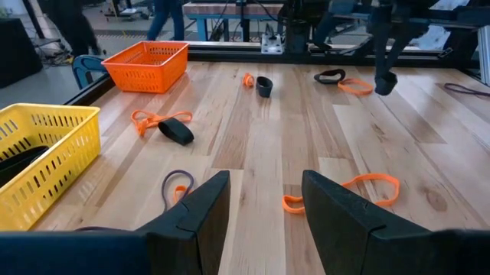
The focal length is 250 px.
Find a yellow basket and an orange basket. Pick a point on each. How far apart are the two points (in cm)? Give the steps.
Yellow basket: pixel (60, 127), depth ≈ 30.1 cm
Orange basket: pixel (145, 69), depth ≈ 42.2 cm
Gap across the image ≈ 12.0 cm
Depth gap = 42.2 − 30.1 = 12.1 cm
Distance = √(gap across the image² + depth gap²) = √(12.0² + 12.1²) = 17.0 cm
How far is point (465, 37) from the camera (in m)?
0.523
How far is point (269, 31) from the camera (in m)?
0.720
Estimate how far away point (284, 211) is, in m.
0.237
